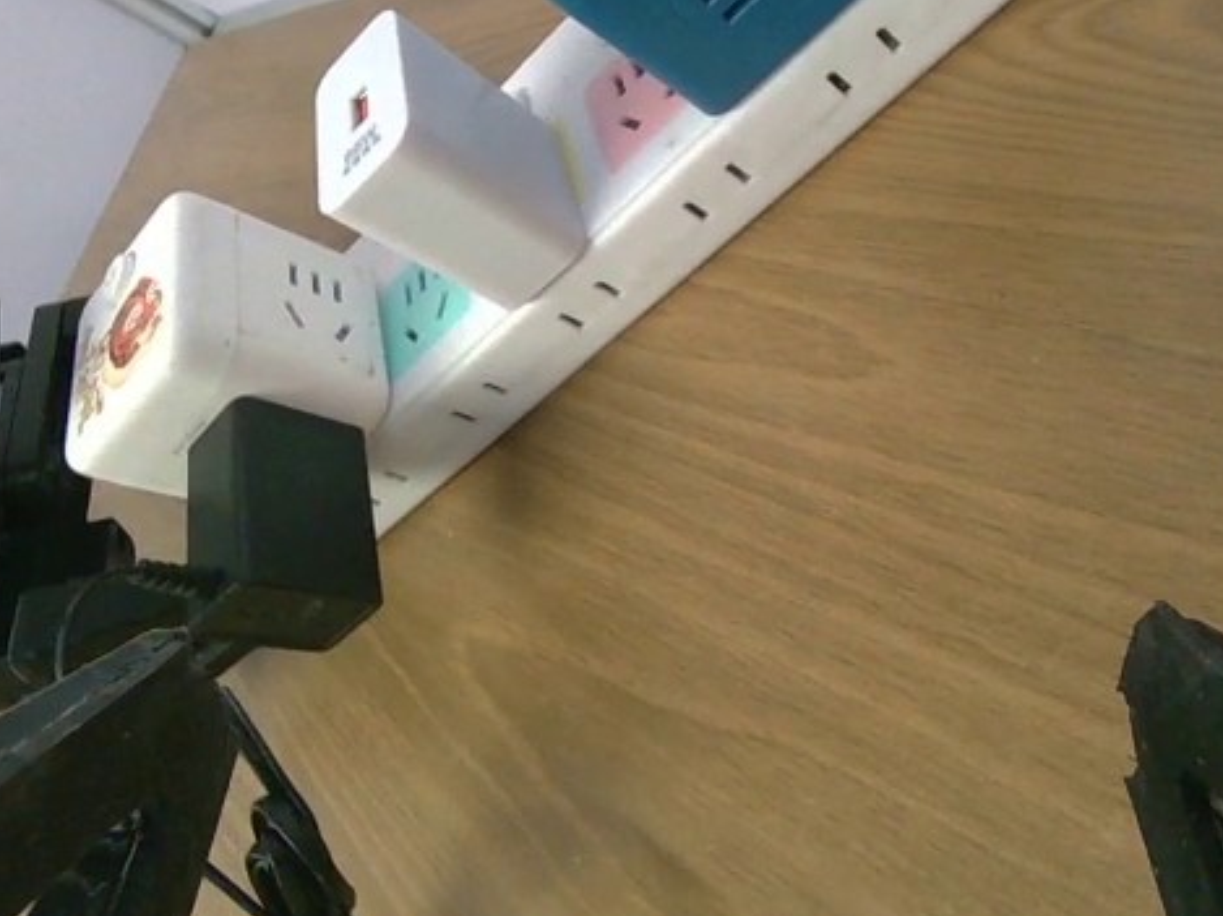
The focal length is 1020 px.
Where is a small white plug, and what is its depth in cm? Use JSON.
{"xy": [444, 170], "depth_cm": 20.5}
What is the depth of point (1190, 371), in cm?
15.5
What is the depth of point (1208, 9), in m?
0.18
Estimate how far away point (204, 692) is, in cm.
9.2
